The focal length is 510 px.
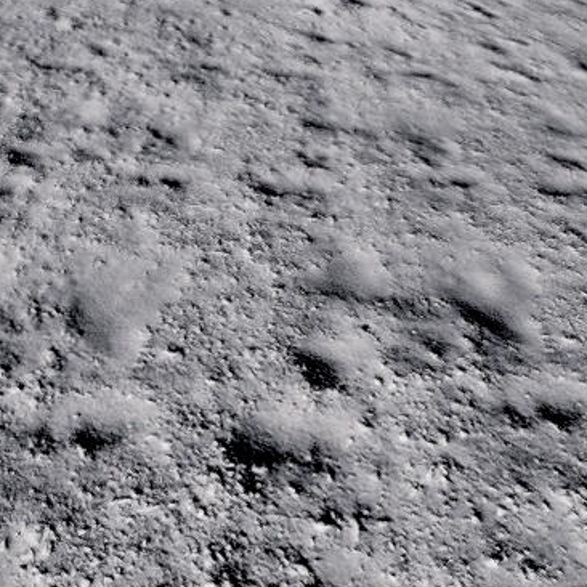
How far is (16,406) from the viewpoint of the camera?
16.1ft

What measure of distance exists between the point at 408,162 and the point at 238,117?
9.95ft

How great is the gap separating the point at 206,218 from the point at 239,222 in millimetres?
437

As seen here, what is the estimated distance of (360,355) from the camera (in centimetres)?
510

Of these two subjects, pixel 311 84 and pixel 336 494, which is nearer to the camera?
pixel 336 494

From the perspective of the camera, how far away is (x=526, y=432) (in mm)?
4286

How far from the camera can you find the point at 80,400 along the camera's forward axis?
16.1ft

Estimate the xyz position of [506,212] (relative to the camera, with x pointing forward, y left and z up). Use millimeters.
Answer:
(6880, -2975, 1121)

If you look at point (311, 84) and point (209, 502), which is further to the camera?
point (311, 84)

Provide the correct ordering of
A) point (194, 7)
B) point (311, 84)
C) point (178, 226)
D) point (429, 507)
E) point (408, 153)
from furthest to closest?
point (194, 7)
point (311, 84)
point (408, 153)
point (178, 226)
point (429, 507)

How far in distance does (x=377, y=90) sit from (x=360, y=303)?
5887mm

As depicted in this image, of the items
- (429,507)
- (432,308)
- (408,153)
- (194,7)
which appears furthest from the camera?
(194,7)

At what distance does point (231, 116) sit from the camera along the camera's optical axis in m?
9.17

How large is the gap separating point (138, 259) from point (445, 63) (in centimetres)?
813

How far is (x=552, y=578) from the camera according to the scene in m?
3.36

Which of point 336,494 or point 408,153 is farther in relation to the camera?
point 408,153

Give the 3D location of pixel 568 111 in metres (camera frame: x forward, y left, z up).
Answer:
(9.28, -5.20, 3.42)

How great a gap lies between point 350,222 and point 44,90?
6320 millimetres

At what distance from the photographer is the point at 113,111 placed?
931cm

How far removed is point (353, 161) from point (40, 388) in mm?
5258

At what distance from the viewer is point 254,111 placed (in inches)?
366

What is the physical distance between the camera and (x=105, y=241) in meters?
6.69

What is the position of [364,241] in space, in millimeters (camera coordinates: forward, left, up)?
(6498, -938, 642)
